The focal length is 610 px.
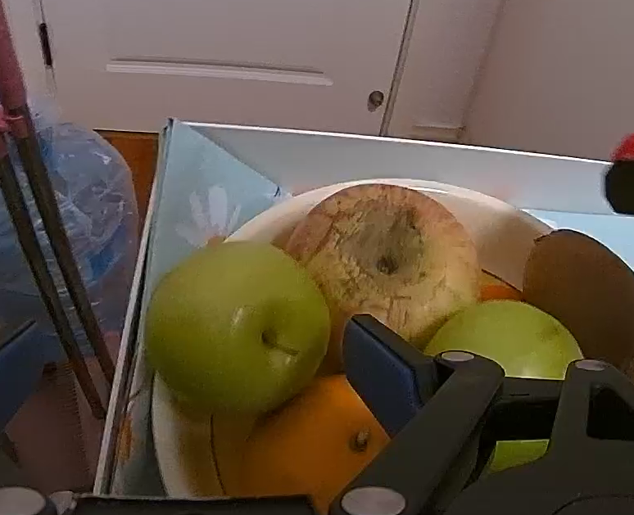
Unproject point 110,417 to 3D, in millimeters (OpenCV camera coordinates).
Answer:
(-61, 50, 176)

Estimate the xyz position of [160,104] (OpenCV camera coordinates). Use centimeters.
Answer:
(-34.4, -34.1, 130.2)

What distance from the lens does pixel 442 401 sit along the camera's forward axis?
92 millimetres

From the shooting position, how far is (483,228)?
0.27m

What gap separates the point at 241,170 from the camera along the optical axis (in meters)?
0.27

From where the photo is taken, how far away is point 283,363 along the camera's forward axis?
17.1cm

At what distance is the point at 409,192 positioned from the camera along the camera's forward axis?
0.22 meters

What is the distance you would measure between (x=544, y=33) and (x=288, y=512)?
1.08m

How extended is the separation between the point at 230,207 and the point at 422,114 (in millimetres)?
1182

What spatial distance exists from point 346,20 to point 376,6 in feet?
0.22

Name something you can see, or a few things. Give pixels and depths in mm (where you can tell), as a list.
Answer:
- kiwi [587, 294]: 219 mm
- orange [317, 433]: 172 mm
- white plate [260, 224]
- blue water bottle [71, 204]
- brownish apple [382, 261]: 202 mm
- green apple [235, 327]: 163 mm

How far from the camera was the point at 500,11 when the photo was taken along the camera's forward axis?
1.15m

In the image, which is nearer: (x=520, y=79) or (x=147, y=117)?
(x=520, y=79)

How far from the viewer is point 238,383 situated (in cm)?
16.5

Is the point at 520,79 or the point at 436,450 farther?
the point at 520,79

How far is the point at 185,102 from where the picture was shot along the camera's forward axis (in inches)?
51.44

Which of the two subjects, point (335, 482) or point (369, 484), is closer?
point (369, 484)

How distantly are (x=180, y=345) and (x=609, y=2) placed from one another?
2.799ft
